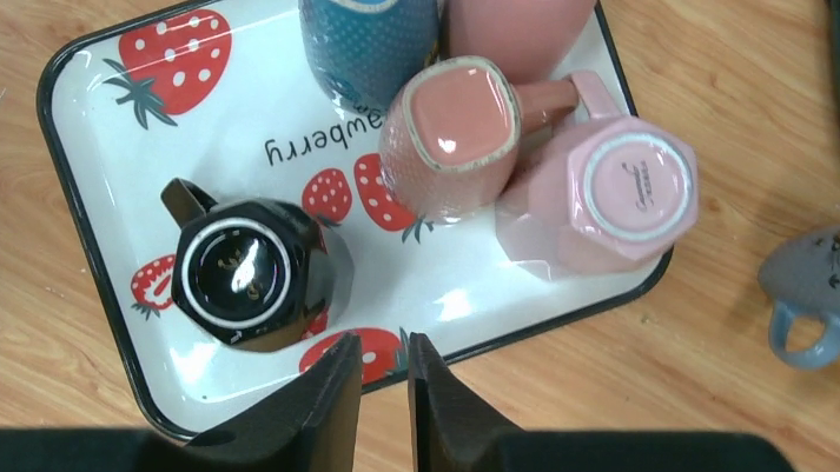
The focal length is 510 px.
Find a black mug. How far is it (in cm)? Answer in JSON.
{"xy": [253, 271], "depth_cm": 21.8}
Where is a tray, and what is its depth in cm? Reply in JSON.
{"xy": [251, 134], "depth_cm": 32.7}
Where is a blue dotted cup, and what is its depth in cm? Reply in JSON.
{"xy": [369, 38], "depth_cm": 24.0}
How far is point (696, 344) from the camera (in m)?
0.335
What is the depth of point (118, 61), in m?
0.320
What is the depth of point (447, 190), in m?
0.243
